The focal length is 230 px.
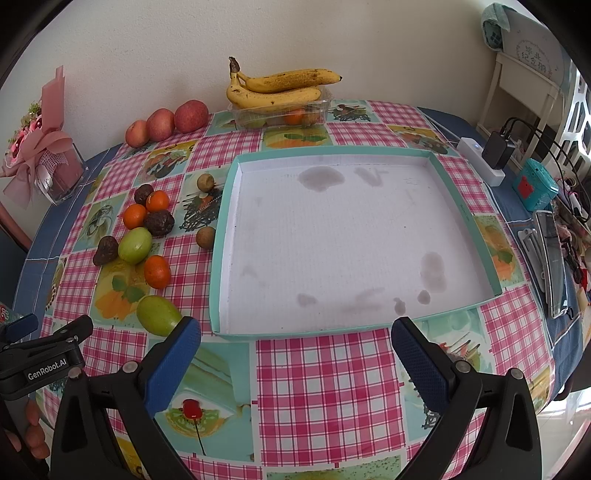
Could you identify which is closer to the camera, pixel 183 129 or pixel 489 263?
pixel 489 263

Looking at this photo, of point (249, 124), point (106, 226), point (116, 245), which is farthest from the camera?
point (249, 124)

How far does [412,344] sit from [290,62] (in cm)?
54.4

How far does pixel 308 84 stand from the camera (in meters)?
0.33

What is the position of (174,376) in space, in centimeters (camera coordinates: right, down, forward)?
(-4.8, 4.9, 7.2)

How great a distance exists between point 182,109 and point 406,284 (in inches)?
20.04

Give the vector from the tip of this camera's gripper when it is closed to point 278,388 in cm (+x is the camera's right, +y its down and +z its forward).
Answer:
(-1.5, 7.8, 3.8)

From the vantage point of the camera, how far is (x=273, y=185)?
0.28m

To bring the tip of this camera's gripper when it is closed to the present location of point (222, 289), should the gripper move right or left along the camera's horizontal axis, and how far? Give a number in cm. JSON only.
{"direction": "left", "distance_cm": 7.0}

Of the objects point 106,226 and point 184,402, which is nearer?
point 184,402

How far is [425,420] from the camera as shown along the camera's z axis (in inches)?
5.37

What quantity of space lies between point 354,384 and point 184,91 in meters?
0.63

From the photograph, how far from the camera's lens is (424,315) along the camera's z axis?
190 mm

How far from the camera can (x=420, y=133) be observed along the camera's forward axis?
362 millimetres

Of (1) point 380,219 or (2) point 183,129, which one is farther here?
(2) point 183,129

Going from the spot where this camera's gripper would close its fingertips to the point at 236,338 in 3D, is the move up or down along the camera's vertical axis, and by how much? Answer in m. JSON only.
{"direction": "down", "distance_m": 0.033}

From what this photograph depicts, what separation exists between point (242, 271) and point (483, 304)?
0.27m

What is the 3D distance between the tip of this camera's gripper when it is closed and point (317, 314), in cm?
7.6

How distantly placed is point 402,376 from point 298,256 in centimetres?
15.4

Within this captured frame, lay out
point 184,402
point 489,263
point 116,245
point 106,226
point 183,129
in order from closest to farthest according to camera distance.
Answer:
point 184,402
point 489,263
point 116,245
point 106,226
point 183,129

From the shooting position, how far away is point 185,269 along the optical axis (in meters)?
0.23

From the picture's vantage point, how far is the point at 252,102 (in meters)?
0.32

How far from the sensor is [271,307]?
0.675ft

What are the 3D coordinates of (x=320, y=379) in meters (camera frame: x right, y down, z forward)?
(0.022, 0.106, 0.170)

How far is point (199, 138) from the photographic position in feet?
1.26

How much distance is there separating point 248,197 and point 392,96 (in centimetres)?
47.1

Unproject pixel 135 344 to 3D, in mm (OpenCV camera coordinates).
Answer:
(-173, 99, 187)
